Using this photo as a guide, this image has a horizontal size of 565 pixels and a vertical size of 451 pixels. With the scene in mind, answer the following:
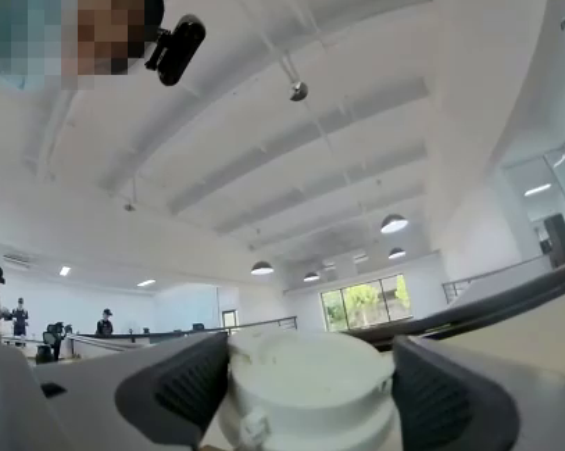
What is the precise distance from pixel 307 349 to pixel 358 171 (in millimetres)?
4380

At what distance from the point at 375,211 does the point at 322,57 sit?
3.633m

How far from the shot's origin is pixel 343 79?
2.404 m

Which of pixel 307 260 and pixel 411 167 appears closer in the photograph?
pixel 411 167

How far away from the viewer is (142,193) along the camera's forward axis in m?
3.857

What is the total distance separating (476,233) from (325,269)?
13.380 feet

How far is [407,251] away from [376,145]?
3388 mm

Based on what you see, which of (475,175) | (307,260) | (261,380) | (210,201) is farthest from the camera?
(307,260)

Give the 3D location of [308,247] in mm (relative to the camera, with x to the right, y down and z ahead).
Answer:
(758, 645, 5989)

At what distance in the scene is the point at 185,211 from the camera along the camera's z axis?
464.0cm

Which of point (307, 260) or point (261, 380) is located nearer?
point (261, 380)

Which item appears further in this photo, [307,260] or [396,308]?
[307,260]

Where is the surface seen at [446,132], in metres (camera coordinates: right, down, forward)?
(2.489, -1.488, 2.522)

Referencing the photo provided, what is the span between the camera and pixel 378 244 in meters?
5.591

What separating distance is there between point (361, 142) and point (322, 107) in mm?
996

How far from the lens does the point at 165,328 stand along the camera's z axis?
5278mm

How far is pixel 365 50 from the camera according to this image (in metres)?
2.001

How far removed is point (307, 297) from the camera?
19.592ft

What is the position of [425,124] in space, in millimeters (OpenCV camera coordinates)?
(2454, -1825, 2974)

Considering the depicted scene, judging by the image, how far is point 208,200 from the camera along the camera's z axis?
4458mm

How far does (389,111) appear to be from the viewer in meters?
2.805

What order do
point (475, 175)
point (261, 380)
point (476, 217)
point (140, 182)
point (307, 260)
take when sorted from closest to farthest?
1. point (261, 380)
2. point (475, 175)
3. point (476, 217)
4. point (140, 182)
5. point (307, 260)

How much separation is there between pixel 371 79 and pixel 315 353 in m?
3.306
